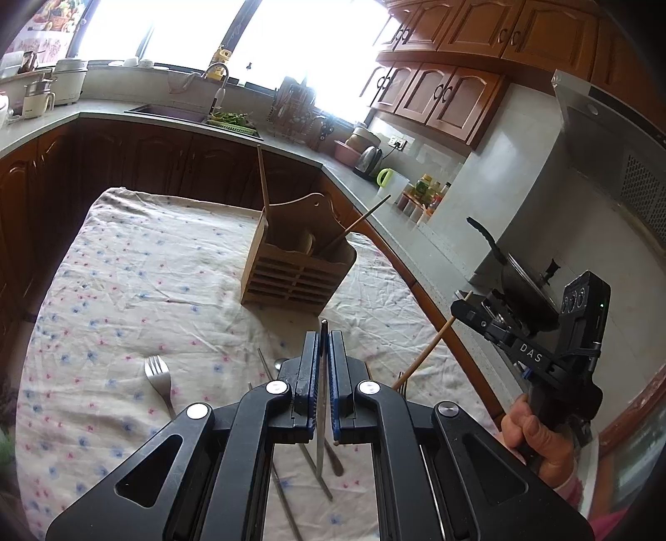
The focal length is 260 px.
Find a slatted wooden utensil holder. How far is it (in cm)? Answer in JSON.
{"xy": [281, 275], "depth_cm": 37.5}
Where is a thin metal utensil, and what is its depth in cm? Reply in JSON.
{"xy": [156, 368], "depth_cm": 23.7}
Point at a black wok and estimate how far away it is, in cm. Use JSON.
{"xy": [528, 301], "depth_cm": 56.6}
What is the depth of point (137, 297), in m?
0.30
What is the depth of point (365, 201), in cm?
105.4
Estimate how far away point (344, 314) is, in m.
0.49
